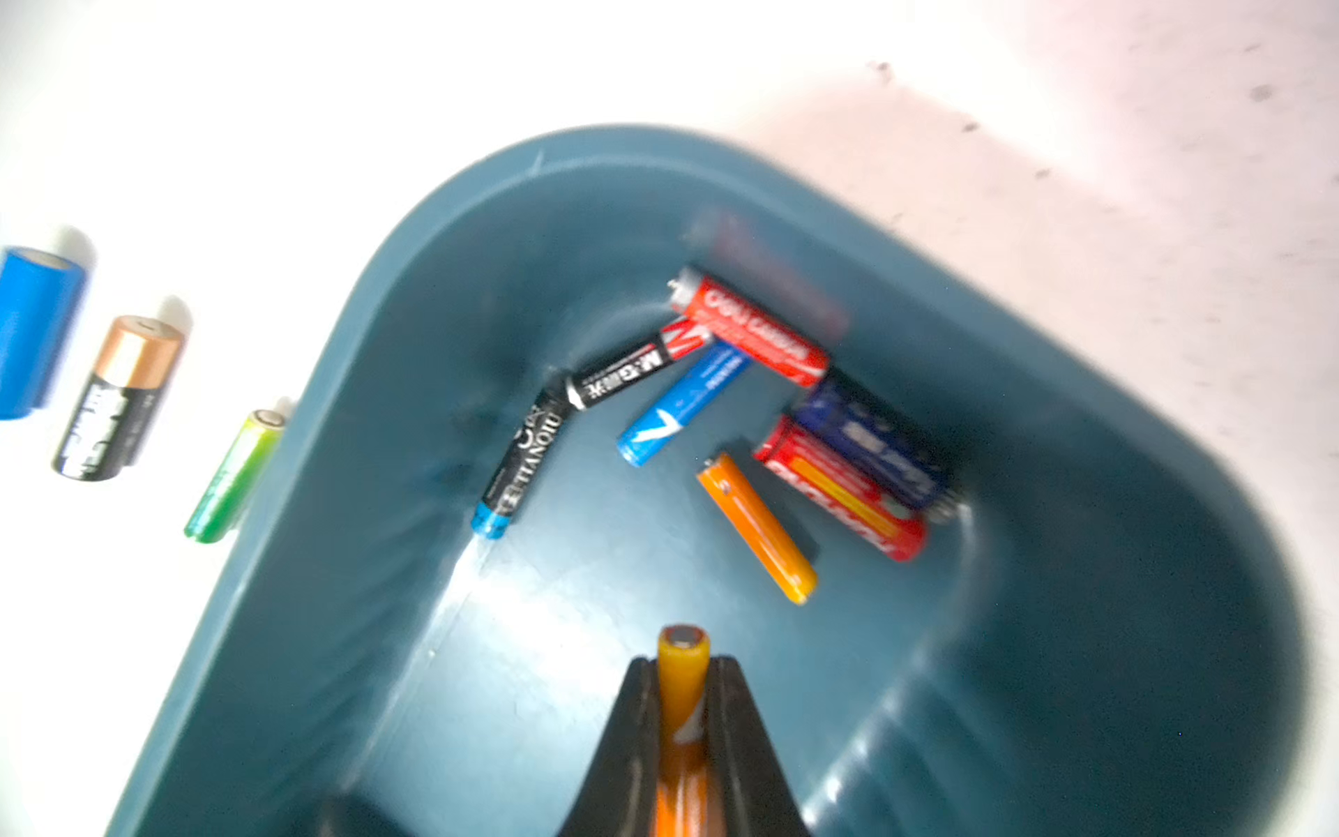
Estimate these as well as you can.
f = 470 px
> How wide is the red battery located at column 797, row 457, for grasping purposes?
1.3cm wide.
> Please, the length of the red battery located at column 797, row 457?
My estimate is 4.8cm.
